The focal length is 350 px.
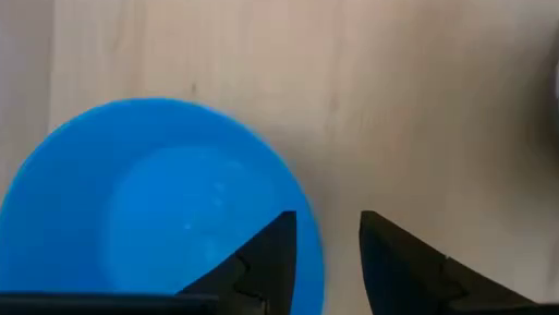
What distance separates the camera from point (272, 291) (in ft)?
0.22

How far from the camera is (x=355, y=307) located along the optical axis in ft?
0.53

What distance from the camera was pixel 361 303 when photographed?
0.528 ft

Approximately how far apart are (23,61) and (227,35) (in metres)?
0.11

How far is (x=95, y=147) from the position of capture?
0.15 meters

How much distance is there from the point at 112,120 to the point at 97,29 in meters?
0.07

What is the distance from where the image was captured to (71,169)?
0.476 feet

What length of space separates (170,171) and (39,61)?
0.293 ft

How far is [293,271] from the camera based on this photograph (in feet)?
0.30

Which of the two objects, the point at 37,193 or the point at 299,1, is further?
the point at 299,1

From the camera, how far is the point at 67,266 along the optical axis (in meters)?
0.15

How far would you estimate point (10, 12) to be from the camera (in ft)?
0.60

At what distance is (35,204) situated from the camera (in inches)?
5.46

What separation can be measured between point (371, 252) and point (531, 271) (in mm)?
108

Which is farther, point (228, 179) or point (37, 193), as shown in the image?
point (228, 179)

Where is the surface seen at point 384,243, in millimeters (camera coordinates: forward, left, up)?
(83, -25, -21)

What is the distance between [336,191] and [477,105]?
0.07 m

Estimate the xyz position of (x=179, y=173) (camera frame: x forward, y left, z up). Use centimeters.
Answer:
(16.9, 4.8, -0.8)

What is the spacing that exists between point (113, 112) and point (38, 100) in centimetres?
7.5

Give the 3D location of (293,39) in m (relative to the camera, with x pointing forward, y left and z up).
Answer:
(0.166, -0.007, 0.055)
